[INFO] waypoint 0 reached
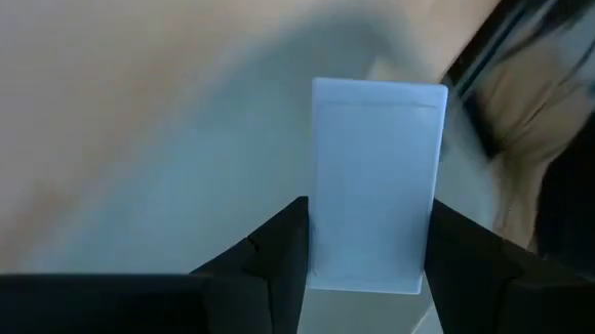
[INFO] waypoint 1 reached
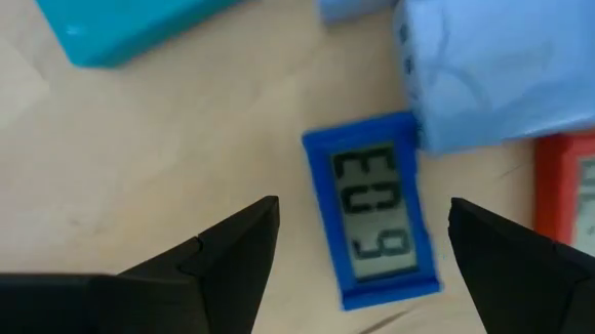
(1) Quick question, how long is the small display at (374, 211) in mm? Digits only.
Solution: 63
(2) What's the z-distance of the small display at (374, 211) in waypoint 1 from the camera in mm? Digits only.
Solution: 109
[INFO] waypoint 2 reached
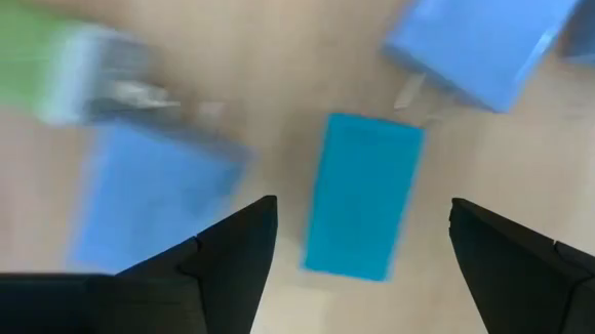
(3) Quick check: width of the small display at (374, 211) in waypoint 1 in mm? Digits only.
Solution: 32
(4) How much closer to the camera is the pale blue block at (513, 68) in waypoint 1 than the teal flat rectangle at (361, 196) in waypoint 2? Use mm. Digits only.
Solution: 30
